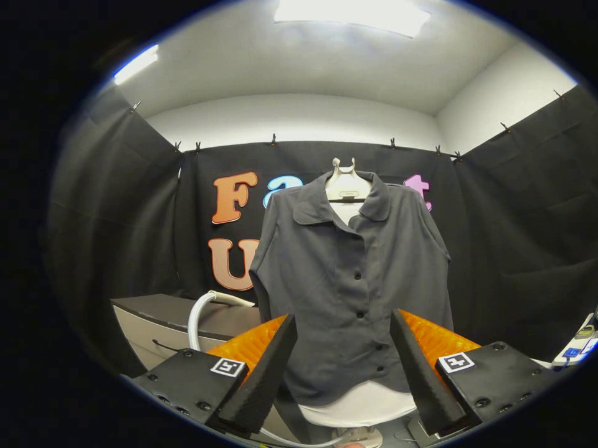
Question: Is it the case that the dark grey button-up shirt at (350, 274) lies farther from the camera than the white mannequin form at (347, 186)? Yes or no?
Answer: no

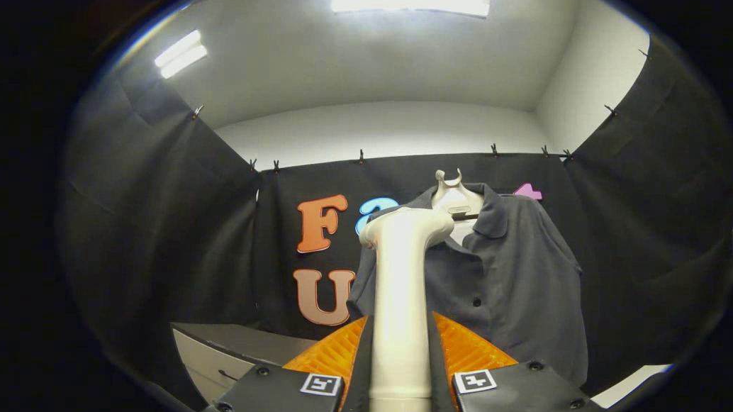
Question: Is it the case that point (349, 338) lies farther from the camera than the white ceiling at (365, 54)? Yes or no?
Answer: no

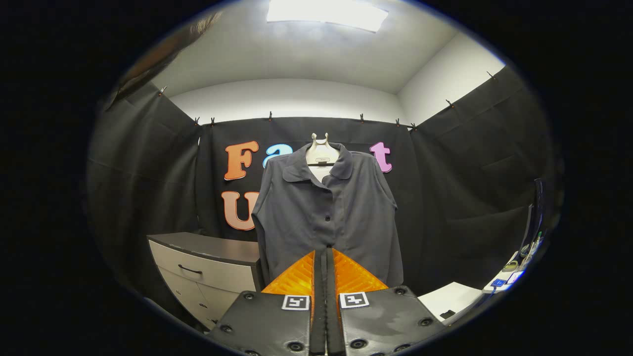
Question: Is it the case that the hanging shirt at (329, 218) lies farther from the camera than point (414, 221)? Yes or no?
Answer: no

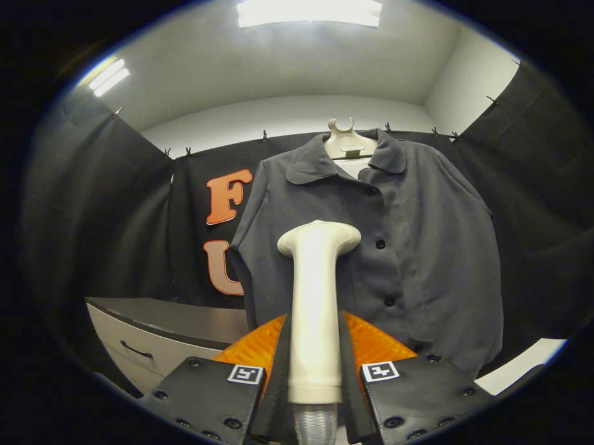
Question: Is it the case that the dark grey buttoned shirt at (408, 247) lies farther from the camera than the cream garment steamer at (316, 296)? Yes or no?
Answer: yes

